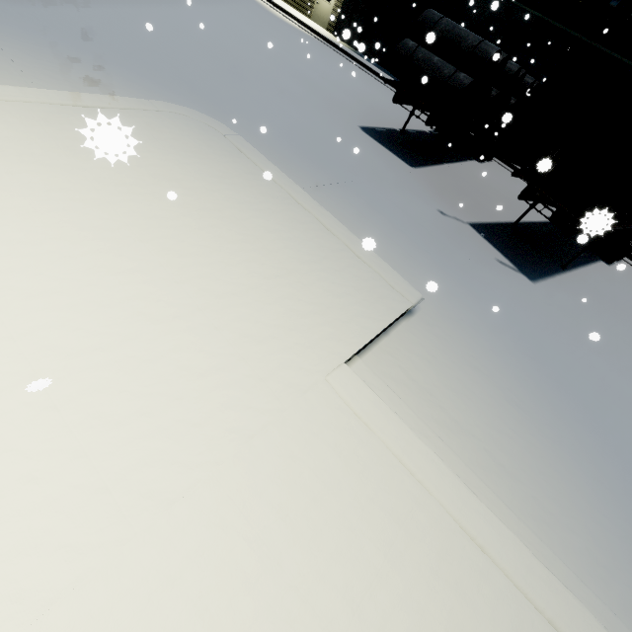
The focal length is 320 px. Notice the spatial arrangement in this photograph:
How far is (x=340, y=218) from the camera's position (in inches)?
225

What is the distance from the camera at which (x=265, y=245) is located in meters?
3.96

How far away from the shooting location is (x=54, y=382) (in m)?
2.13

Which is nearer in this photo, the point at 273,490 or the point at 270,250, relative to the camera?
the point at 273,490

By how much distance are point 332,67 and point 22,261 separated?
17.0 m

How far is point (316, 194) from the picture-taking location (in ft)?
19.7

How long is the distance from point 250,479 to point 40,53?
25.3ft

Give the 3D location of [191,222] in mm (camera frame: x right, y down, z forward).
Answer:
(-1459, -1090, 3691)

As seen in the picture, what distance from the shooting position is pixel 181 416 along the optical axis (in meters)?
2.31

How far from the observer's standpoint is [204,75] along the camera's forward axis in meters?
7.77

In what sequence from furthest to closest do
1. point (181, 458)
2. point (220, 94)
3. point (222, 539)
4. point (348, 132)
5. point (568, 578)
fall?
point (348, 132), point (220, 94), point (568, 578), point (181, 458), point (222, 539)

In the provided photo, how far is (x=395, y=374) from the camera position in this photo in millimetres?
3775

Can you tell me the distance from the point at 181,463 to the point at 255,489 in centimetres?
53

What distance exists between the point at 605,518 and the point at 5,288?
6.34m

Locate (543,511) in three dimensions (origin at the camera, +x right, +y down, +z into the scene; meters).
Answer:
(2.41, 2.07, 3.35)

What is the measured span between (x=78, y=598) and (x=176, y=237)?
297 centimetres

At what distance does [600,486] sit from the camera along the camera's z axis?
3.92 metres

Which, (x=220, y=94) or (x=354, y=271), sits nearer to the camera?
(x=354, y=271)

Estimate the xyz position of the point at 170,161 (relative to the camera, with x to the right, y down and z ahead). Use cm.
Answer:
(-199, -211, 432)

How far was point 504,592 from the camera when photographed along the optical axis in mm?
2393

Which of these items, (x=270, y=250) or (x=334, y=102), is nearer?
(x=270, y=250)

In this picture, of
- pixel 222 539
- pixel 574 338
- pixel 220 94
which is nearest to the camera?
pixel 222 539

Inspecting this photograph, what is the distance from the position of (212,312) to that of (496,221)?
30.7 ft
